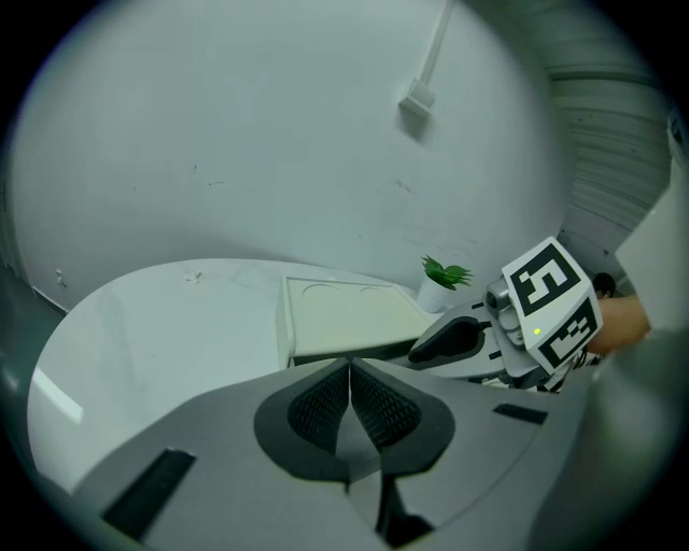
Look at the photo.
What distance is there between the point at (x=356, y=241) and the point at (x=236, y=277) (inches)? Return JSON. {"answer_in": 13.8}
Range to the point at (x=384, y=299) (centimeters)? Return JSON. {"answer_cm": 30.4}
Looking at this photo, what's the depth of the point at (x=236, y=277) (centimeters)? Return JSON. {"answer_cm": 32.8}
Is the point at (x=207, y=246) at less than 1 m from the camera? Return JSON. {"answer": true}
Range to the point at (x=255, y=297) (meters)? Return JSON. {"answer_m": 0.298}
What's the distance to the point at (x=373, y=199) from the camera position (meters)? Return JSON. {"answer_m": 0.448}
